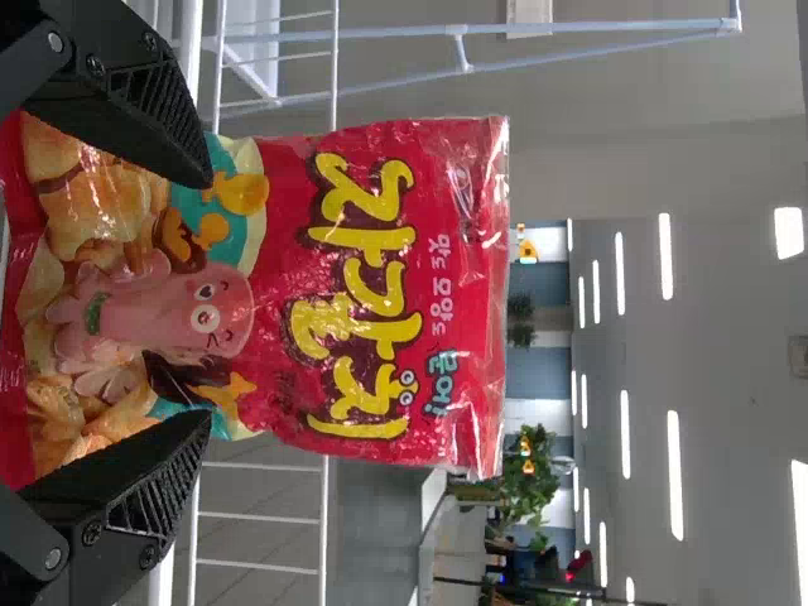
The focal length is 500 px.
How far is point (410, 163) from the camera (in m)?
0.218
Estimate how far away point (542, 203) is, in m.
1.792
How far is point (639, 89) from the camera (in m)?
1.225
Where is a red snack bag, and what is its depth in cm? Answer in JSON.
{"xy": [316, 299], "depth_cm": 19.5}
